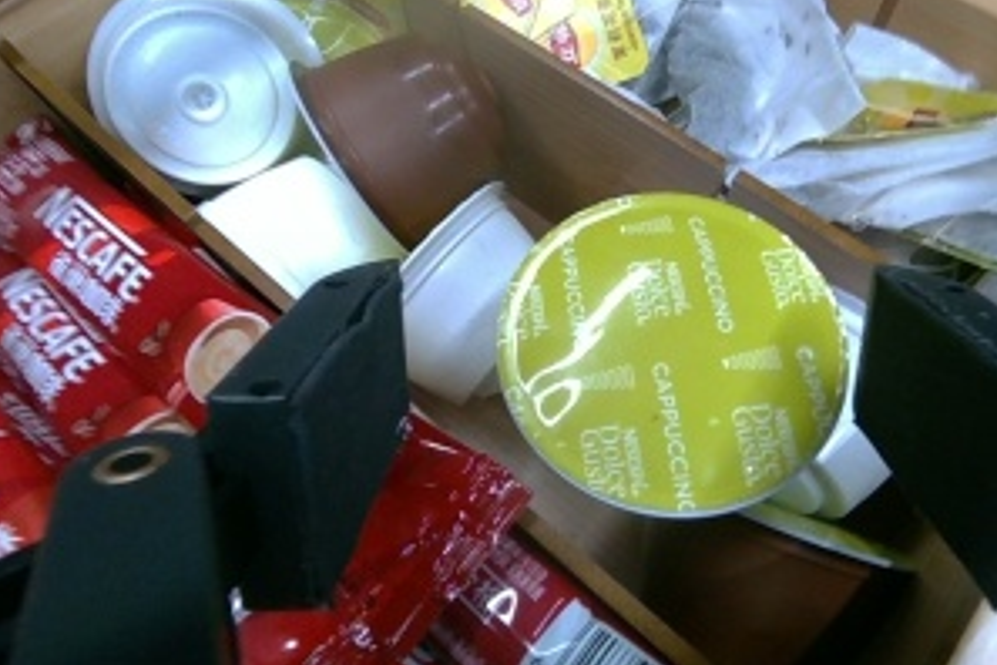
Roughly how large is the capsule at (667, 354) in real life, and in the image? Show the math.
Real size: about 5.2 cm
Opposite edges: (498, 354), (844, 354)
Size in the image = 844 - 498 = 346 px
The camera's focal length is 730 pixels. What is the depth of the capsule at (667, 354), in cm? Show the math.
Distance = focal length * real size / size in the image = 730 * 5.2 / 346 = 11.0 cm
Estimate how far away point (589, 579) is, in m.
0.104
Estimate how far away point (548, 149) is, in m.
0.165
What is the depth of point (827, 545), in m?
0.117
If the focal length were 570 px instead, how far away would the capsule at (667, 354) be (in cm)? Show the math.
Distance = focal length * real size / size in the image = 570 * 5.2 / 346 = 8.6 cm
